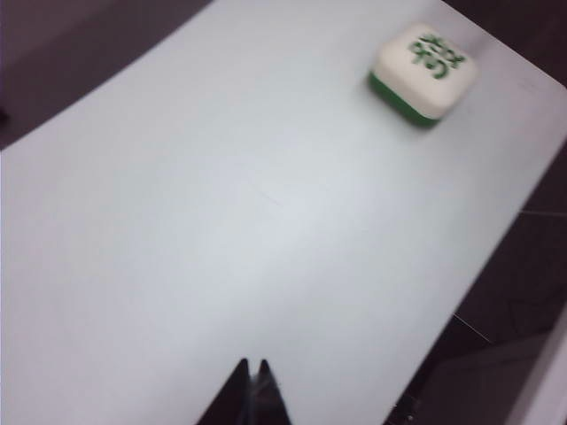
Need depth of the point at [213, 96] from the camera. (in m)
Approx. 0.457m
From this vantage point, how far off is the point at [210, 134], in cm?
Approx. 44.0cm
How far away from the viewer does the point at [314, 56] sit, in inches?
Approx. 19.5in
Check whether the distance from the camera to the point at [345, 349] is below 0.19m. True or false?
False
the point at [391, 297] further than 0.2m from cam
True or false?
True
